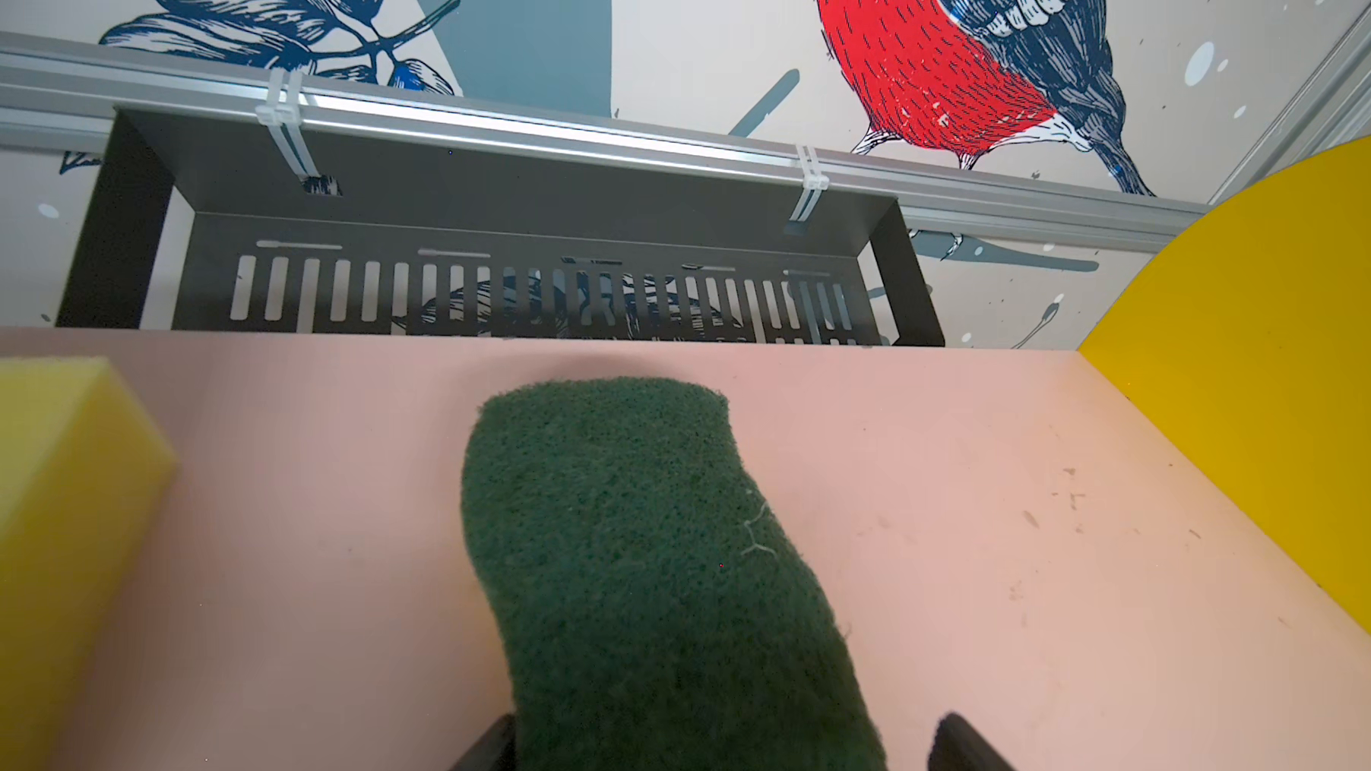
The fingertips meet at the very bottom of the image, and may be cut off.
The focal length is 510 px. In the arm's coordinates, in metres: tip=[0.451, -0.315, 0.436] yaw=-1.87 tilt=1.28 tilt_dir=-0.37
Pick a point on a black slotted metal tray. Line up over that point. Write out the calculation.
Black slotted metal tray: pixel (505, 230)
Where the gripper would land: (707, 766)
Offset right in the picture ≈ -0.124 m
Offset up in the picture ≈ 0.273 m
Picture right, in the arm's axes = (cos(yaw), sin(yaw)) = (cos(-1.87), sin(-1.87)) = (-0.295, -0.956)
Picture up, in the arm's axes = (-sin(yaw), cos(yaw)) = (0.956, -0.295)
Move = offset right × picture right + offset up × picture up = -0.124 × (-0.295, -0.956) + 0.273 × (0.956, -0.295) = (0.298, 0.038) m
Target = tip + move = (0.451, -0.315) + (0.298, 0.038) = (0.749, -0.277) m
Distance to move = √(0.298² + 0.038²) = 0.300 m
Lined up to begin with (within 0.02 m)? 0.300 ≥ 0.02, so no
